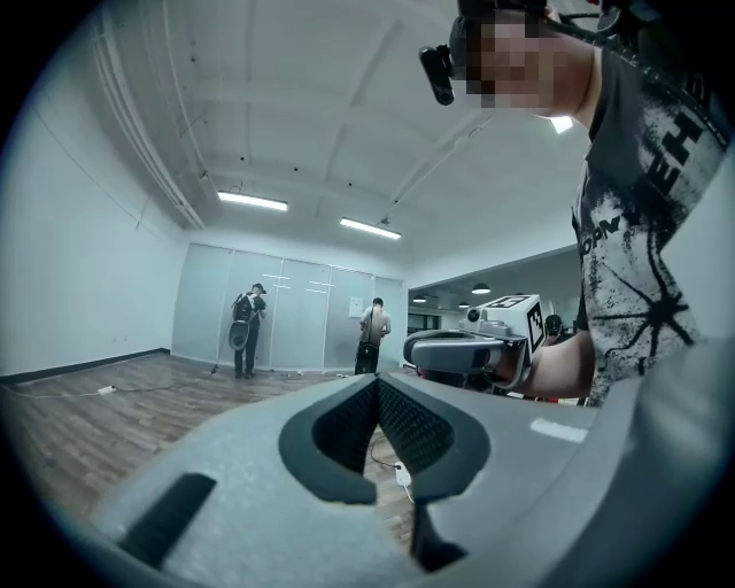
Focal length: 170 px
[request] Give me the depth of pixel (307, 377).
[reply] Around 3239 mm.
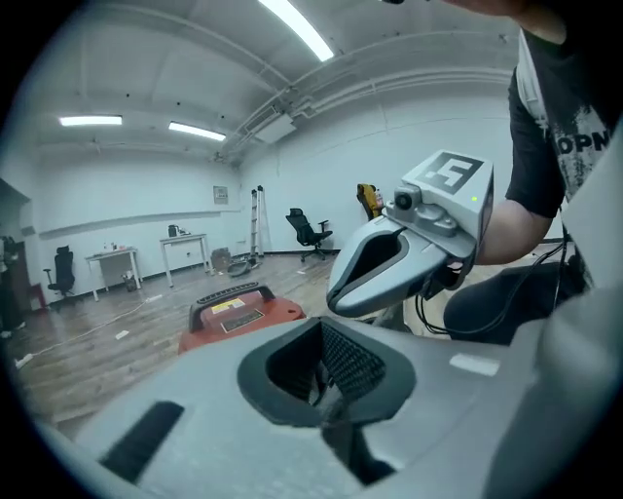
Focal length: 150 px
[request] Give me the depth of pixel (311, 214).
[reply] Around 3267 mm.
